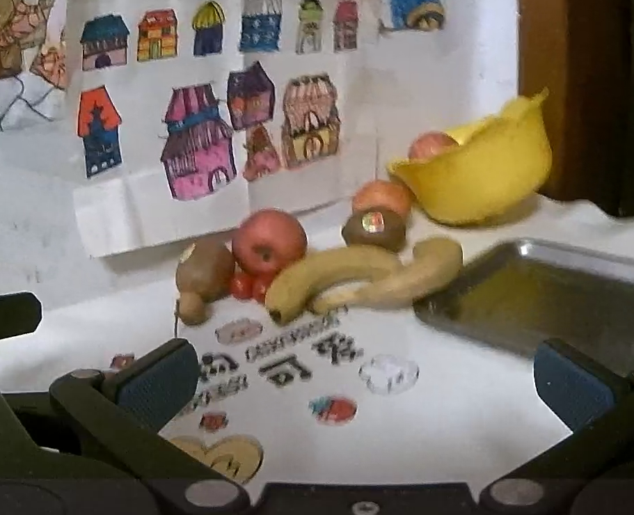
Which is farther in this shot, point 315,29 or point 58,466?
point 315,29

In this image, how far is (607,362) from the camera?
1.093ft

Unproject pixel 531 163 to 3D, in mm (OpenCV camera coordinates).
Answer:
(235, -103, 533)

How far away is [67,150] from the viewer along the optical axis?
17.15 inches

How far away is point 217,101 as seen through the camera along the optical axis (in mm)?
505

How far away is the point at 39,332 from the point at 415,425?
13.29 inches

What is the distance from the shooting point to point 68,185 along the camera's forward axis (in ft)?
1.46

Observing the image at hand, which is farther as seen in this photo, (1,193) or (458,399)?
(1,193)

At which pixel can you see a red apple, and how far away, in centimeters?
[268,241], 48.0 centimeters

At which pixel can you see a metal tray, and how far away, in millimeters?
(604, 306), 409 millimeters

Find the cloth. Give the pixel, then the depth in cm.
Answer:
(430, 407), 32.9 cm

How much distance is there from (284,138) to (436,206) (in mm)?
189

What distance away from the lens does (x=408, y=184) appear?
609mm

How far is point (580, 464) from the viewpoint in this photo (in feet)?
0.20

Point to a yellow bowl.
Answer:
(482,170)

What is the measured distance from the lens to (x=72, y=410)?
7.6 cm

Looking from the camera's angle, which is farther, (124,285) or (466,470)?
(124,285)

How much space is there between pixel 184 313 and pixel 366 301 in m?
0.16

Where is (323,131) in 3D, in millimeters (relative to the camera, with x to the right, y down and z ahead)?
(6, -146, 596)

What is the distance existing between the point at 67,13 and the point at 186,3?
11.6 cm

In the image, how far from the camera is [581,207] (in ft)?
2.05
